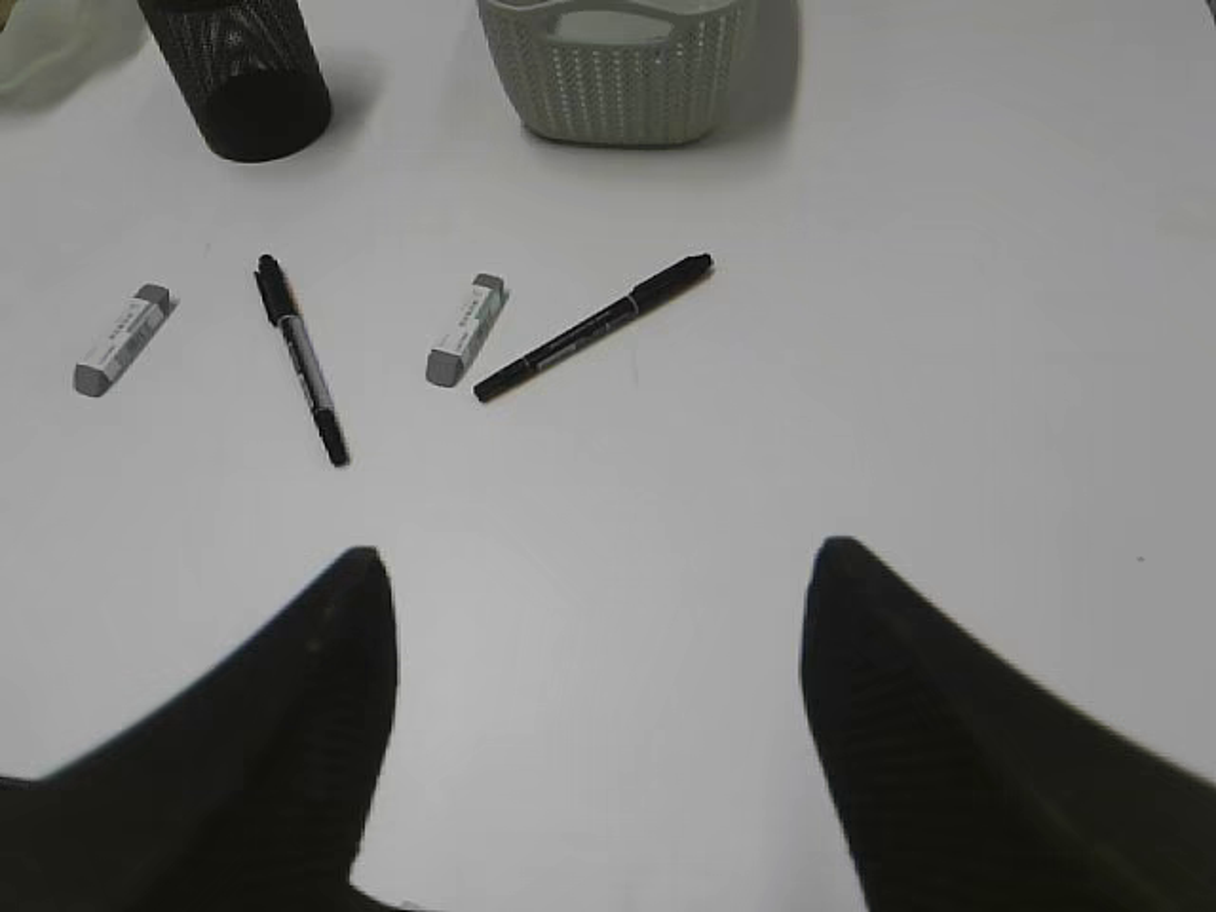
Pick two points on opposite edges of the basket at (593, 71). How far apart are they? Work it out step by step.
Physical span ≈ 12.6 cm
Edges: (498, 73), (736, 73)
Span in pixels = 736 - 498 = 238 px
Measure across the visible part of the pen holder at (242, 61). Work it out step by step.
Physical span ≈ 7.5 cm
Edges: (182, 92), (306, 35)
Span in pixels = √((306 - 182)² + (92 - 35)²) = 136 px
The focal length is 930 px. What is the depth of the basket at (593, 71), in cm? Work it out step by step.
Depth = focal length · physical span / span in pixels = 930 · 12.6 / 238 = 49.2 cm
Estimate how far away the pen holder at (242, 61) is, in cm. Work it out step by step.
Depth = focal length · physical span / span in pixels = 930 · 7.5 / 136 = 51.3 cm
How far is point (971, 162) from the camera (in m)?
0.503
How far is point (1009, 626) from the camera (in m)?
0.355
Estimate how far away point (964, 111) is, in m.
0.528
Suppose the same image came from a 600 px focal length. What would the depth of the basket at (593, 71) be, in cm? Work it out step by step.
Depth = focal length · physical span / span in pixels = 600 · 12.6 / 238 = 31.8 cm
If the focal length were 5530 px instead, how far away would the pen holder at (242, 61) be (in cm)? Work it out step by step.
Depth = focal length · physical span / span in pixels = 5530 · 7.5 / 136 = 305.0 cm
